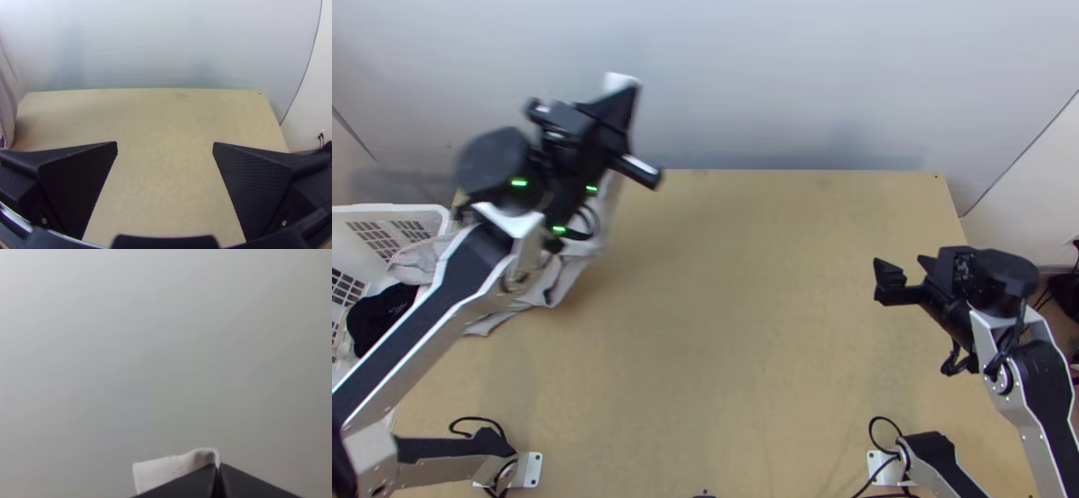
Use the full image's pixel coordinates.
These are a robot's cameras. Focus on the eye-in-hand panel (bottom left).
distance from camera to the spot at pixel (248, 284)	64 centimetres
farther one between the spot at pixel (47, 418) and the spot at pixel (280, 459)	the spot at pixel (280, 459)
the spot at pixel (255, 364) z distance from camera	61 centimetres
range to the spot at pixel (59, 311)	50 centimetres
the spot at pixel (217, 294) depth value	61 centimetres
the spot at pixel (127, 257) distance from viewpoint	55 centimetres
